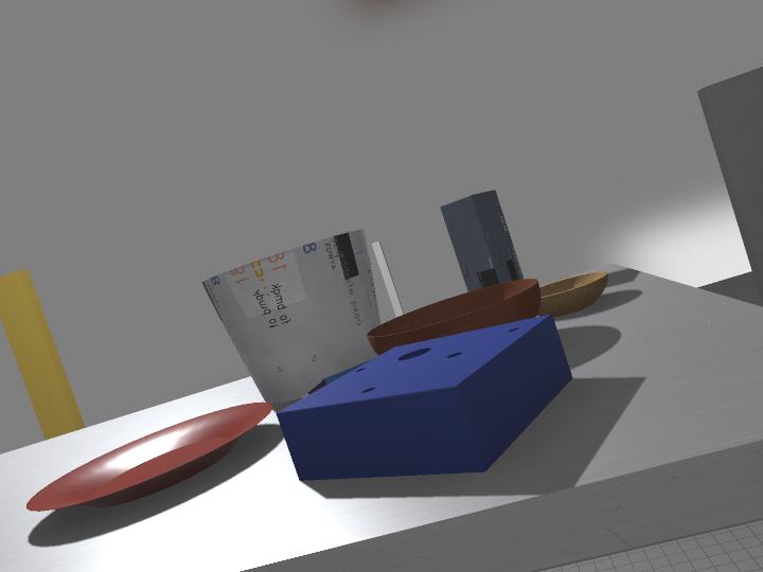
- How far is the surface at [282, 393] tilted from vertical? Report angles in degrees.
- 10 degrees
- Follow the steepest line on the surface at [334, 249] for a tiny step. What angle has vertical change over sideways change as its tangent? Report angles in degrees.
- 83 degrees
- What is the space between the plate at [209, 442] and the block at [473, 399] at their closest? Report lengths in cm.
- 9 cm
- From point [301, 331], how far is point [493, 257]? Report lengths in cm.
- 27 cm
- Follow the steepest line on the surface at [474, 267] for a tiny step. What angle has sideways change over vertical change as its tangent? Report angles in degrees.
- 0 degrees
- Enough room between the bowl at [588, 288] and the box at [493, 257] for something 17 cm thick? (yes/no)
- No
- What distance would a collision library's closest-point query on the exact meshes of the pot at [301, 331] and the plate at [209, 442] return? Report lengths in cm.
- 5 cm
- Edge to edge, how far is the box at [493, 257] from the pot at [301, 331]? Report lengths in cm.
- 12 cm
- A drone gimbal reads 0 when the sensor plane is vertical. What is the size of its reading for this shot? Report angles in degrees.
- 3 degrees
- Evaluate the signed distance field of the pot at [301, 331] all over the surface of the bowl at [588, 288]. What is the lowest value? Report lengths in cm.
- 15 cm
